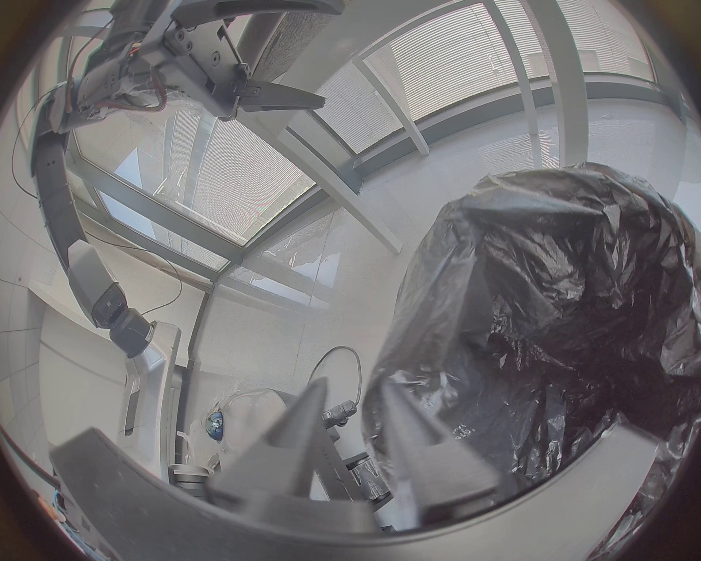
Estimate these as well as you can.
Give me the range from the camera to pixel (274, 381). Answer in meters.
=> 0.594 m
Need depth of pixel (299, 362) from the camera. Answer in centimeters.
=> 54.2 cm
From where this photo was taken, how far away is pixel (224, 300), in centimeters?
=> 166.2 cm
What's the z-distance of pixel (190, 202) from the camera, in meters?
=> 1.106 m
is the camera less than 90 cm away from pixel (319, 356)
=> Yes
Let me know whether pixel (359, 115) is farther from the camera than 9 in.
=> Yes
